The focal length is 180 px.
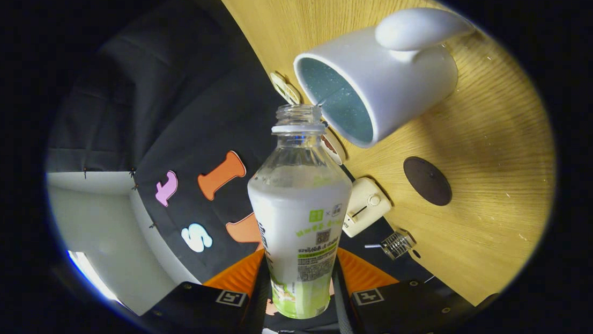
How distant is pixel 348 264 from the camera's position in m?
0.102

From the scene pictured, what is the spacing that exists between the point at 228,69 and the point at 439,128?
116.9cm

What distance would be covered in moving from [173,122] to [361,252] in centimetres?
144.5

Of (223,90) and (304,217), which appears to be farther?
(223,90)

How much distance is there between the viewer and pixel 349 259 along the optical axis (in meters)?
0.109

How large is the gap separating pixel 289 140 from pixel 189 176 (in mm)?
1011

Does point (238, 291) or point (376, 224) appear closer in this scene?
point (238, 291)

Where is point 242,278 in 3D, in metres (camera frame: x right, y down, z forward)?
(-0.035, 0.079, 0.085)

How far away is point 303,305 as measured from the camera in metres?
0.097

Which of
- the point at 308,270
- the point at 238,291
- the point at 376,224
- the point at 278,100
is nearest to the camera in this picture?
the point at 238,291

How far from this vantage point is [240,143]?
83.9 cm

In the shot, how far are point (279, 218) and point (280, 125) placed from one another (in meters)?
0.054

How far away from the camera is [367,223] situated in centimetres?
41.0

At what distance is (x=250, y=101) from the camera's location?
857mm

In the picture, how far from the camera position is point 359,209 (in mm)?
410

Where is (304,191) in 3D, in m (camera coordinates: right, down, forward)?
(0.004, 0.013, 0.077)

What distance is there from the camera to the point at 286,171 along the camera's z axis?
0.282 feet

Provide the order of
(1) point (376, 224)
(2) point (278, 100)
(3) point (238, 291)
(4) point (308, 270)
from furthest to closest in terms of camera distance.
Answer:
(2) point (278, 100) > (1) point (376, 224) > (4) point (308, 270) > (3) point (238, 291)

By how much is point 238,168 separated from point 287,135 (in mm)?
786

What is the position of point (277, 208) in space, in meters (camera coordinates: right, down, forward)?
(-0.009, 0.021, 0.078)

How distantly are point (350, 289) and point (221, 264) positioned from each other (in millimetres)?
1046

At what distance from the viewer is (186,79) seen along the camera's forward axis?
0.816 meters

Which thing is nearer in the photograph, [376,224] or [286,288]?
[286,288]
